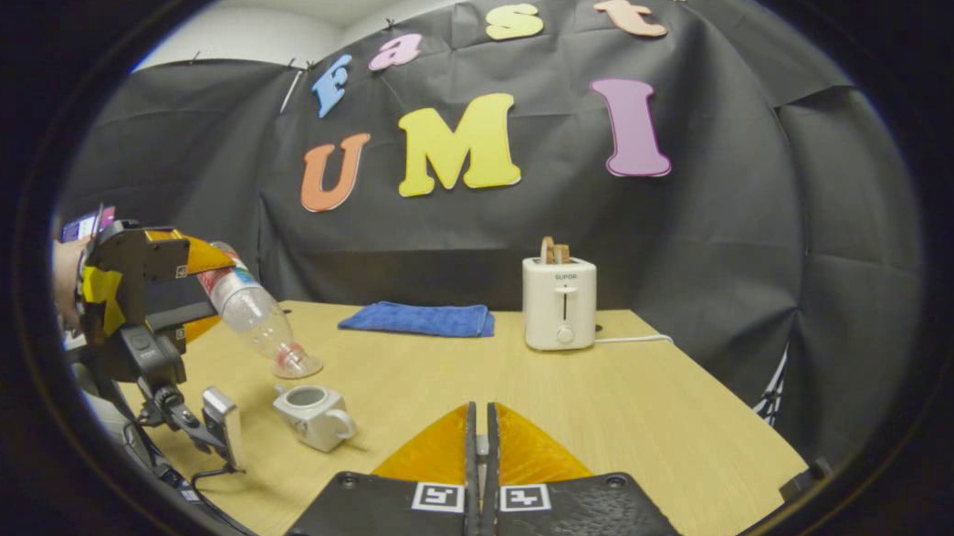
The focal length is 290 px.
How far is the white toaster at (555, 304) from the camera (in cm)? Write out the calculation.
Actual size ≈ 12.5 cm
Opposite edges: (522, 304), (595, 304)
Size in pixels = 595 - 522 = 73 px
Depth = focal length × actual size / size in pixels = 290 × 12.5 / 73 = 49.7 cm
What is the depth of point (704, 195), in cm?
51.0
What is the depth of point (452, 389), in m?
0.366
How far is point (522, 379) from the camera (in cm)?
39.0
